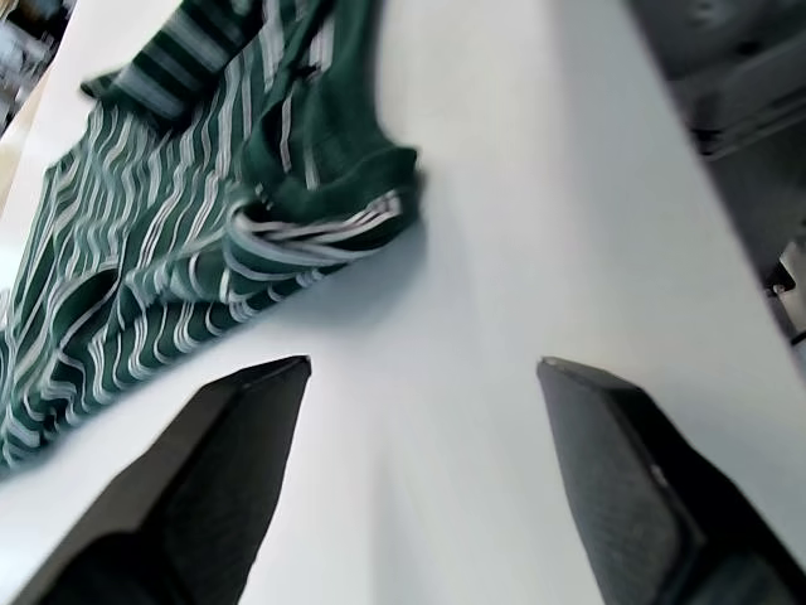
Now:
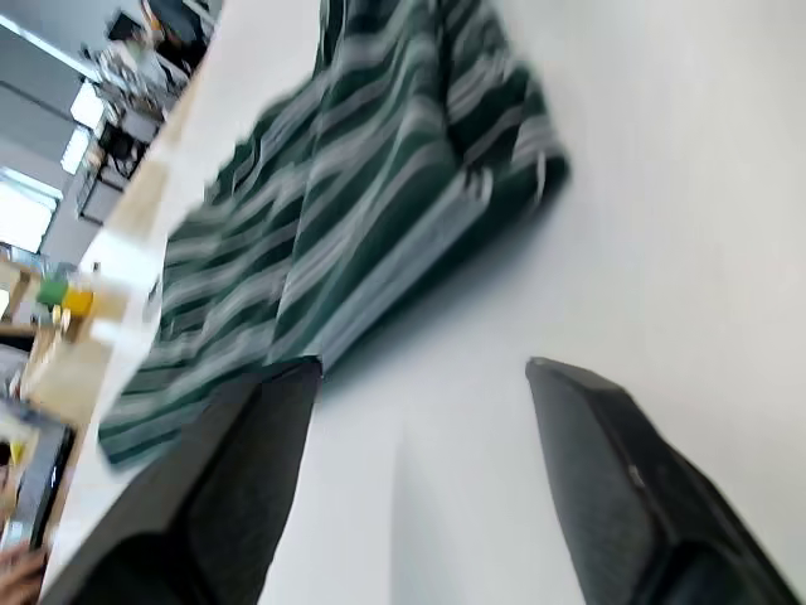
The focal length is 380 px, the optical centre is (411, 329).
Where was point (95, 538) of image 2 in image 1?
on the gripper
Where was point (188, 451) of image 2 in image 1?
on the gripper
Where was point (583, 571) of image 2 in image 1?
on the gripper
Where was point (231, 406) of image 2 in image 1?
on the gripper
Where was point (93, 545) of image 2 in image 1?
on the gripper
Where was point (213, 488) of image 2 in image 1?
on the gripper
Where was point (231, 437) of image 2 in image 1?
on the gripper
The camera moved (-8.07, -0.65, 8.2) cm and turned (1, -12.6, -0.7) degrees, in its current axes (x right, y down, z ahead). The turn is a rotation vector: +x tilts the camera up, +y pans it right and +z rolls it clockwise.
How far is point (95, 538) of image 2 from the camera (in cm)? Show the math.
In image 1: it moves with the camera, so can't triangulate
Depth ≈ 4.8 cm
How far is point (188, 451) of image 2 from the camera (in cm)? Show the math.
In image 1: it moves with the camera, so can't triangulate
Depth ≈ 5.8 cm
